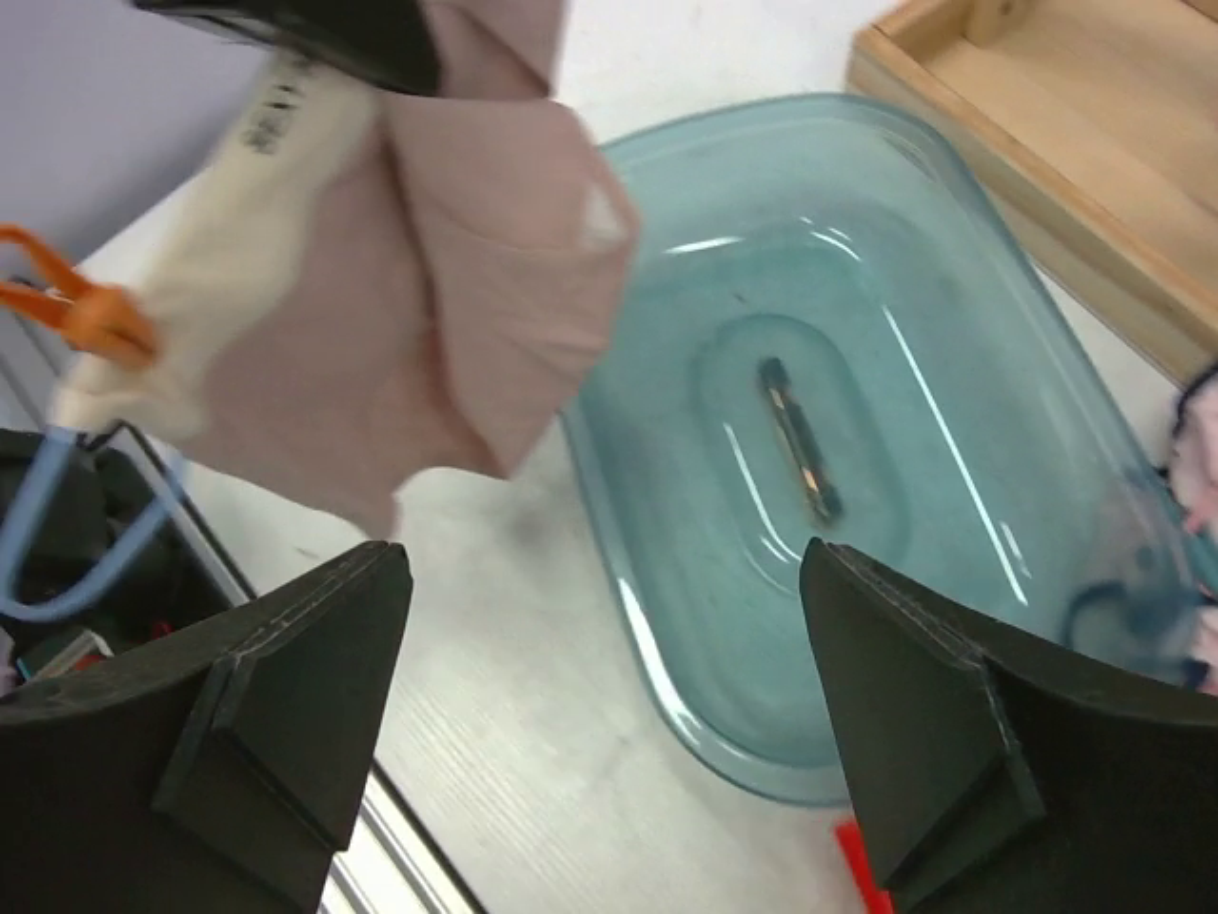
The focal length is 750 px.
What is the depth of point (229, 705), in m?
0.080
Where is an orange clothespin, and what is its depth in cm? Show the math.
Pixel: (96, 315)
Opposite edges: (56, 328), (86, 278)
Size in pixels = sqrt((86 - 56)^2 + (328 - 278)^2) = 58 px
True size ≈ 1.5 cm
Distance from the camera = focal length * true size / size in pixels = 750 * 1.5 / 58 = 19.4 cm
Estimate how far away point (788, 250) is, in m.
0.485
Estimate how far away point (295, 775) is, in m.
0.097
